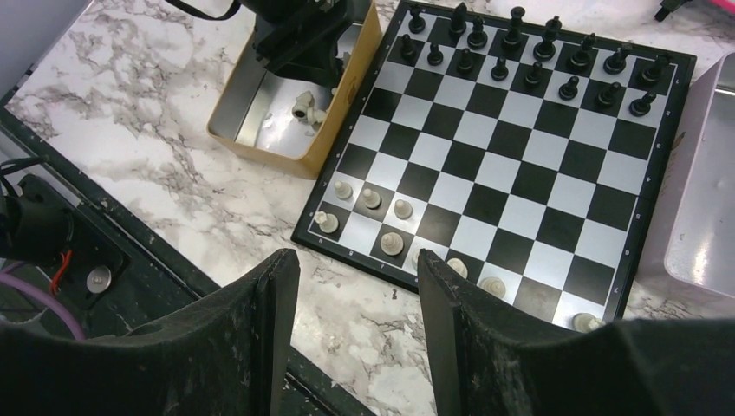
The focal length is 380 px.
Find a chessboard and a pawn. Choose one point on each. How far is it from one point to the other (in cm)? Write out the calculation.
Chessboard: pixel (509, 130), depth: about 33.8 cm
Pawn: pixel (639, 107), depth: about 31.3 cm
Gap in the image plane: about 10.2 cm
Depth gap = 33.8 - 31.3 = 2.5 cm
Distance = sqrt(gap in the image plane^2 + depth gap^2) = sqrt(10.2^2 + 2.5^2) = 10.5 cm
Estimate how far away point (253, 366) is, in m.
0.092
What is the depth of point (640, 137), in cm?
31.4
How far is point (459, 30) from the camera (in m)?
0.369
